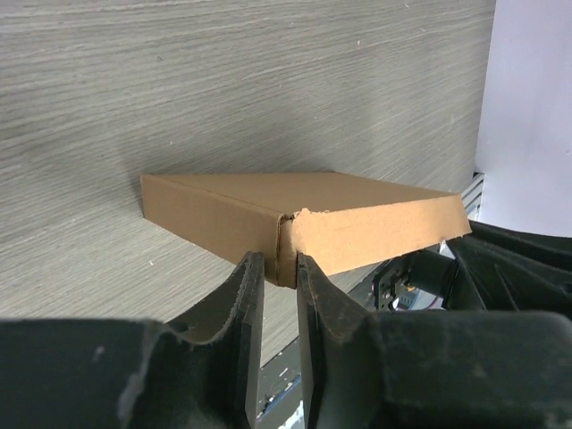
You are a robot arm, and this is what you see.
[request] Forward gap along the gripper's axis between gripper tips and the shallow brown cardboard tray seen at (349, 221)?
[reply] 25 mm
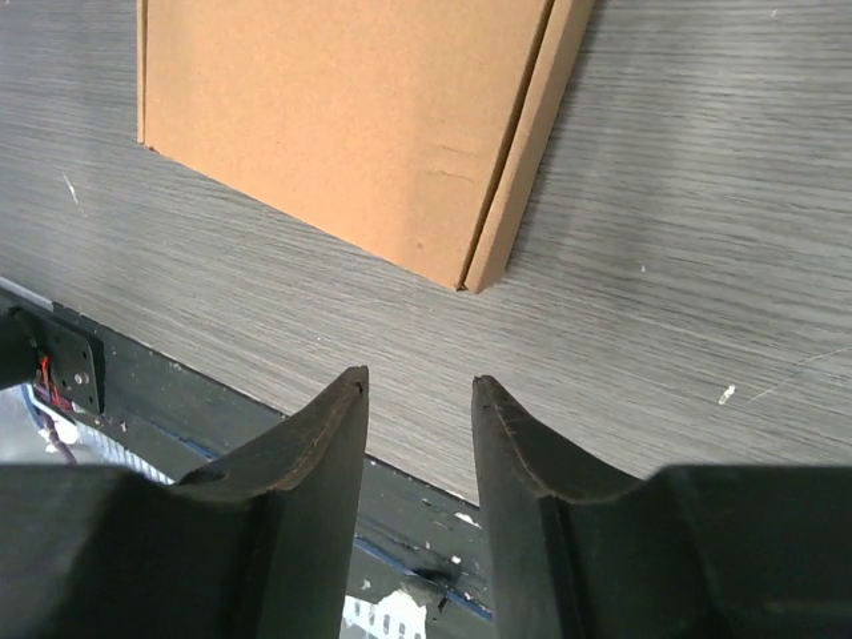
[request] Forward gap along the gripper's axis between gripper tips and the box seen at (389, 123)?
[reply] 93 mm
